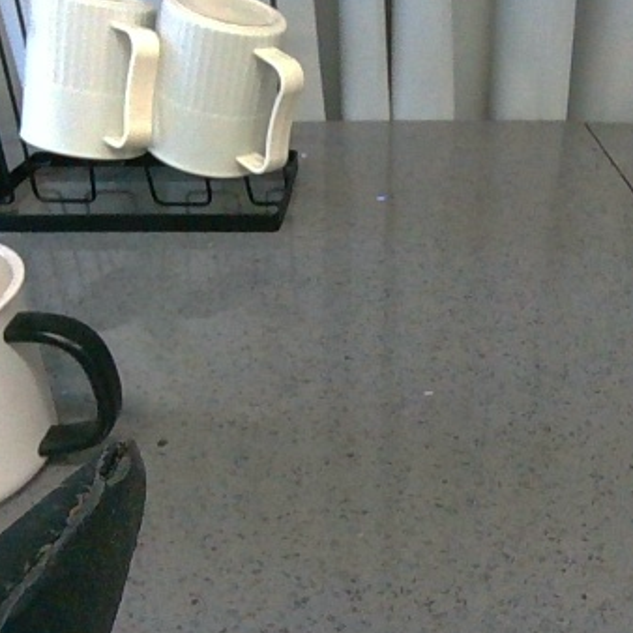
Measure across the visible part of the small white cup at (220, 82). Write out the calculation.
Actual size ≈ 8.9 cm
Edge pixels: (159, 78), (303, 88)
Size in the image = √((303 − 159)² + (88 − 78)²) = 144 px
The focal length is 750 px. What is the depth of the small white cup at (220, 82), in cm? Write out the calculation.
Distance from the camera = focal length × actual size ÷ size in the image = 750 × 8.9 ÷ 144 = 46.4 cm
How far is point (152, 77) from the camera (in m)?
0.452
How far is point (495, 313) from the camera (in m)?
0.429
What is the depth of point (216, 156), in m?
0.474
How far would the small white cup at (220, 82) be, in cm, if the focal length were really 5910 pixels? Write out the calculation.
Distance from the camera = focal length × actual size ÷ size in the image = 5910 × 8.9 ÷ 144 = 365.3 cm
